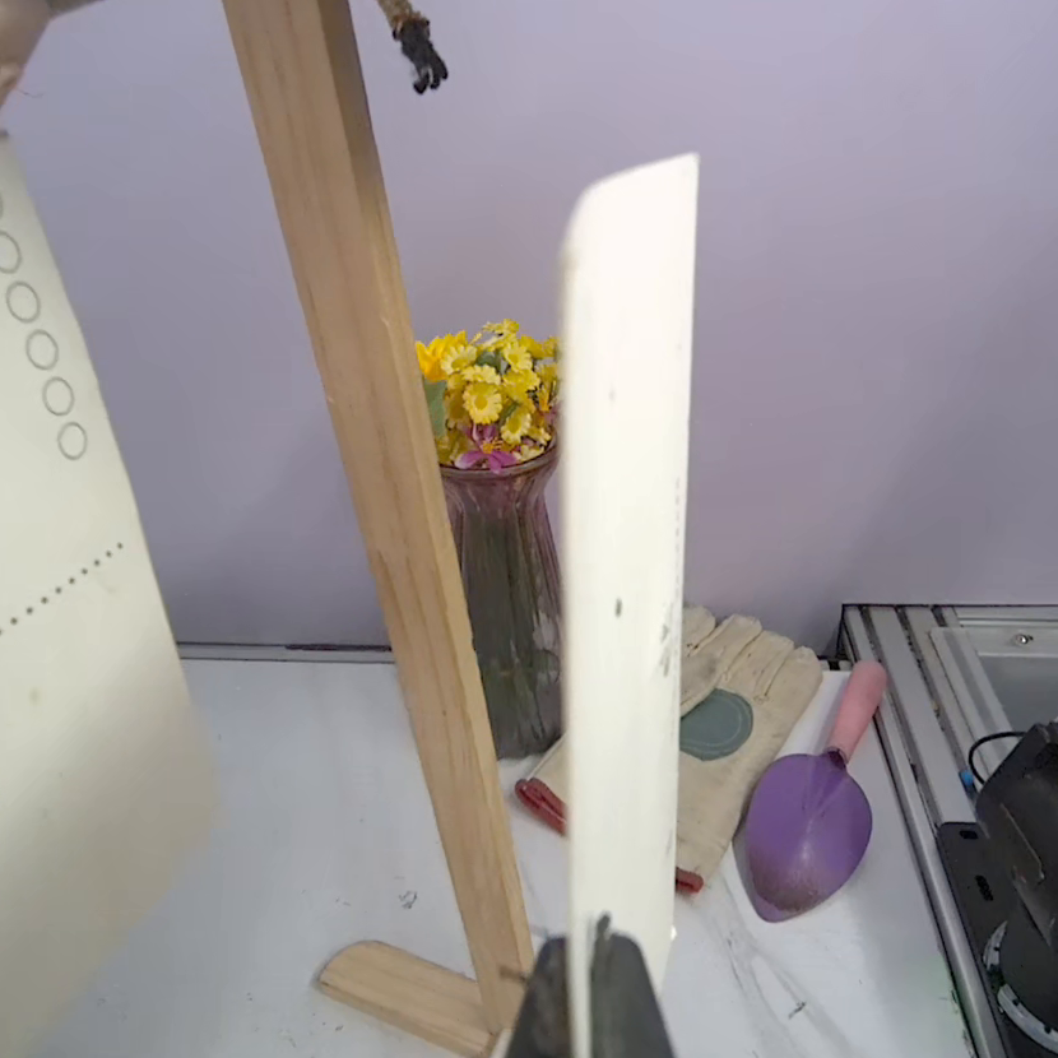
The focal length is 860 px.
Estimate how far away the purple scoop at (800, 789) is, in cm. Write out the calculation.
Real size ≈ 6.5 cm
Opposite edges: (758, 785), (864, 795)
Apparent size = √((864 - 758)² + (795 - 785)²) = 106 px
Depth = focal length · real size / apparent size = 860 · 6.5 / 106 = 52.7 cm
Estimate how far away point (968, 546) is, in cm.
69.6
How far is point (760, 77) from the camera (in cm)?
53.5
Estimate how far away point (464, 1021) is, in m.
0.435
